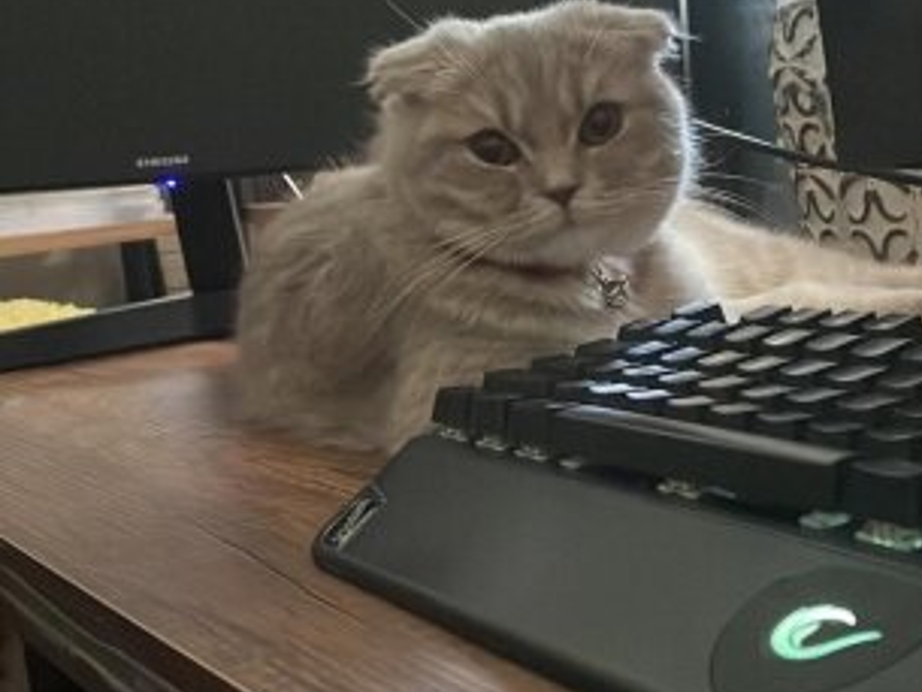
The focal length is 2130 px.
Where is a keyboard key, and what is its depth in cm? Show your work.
Location: (705, 457)
Edge pixels: (554, 427), (838, 485)
Size in pixels = sqrt((838 - 554)**2 + (485 - 427)**2) = 290 px
Physical size ~ 8.7 cm
Distance = focal length * physical size / size in pixels = 2130 * 8.7 / 290 = 63.9 cm
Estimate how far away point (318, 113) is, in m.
1.239
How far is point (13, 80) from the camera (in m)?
1.163
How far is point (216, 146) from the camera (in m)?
1.209
